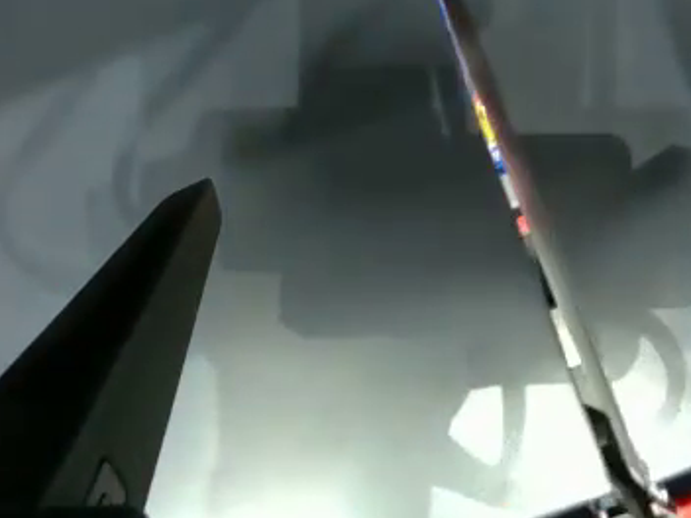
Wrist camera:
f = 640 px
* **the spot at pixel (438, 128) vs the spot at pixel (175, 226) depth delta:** 2.4 centimetres
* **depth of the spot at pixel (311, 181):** 14.5 centimetres
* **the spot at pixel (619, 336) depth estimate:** 14.6 centimetres
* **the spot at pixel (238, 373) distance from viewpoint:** 15.4 centimetres
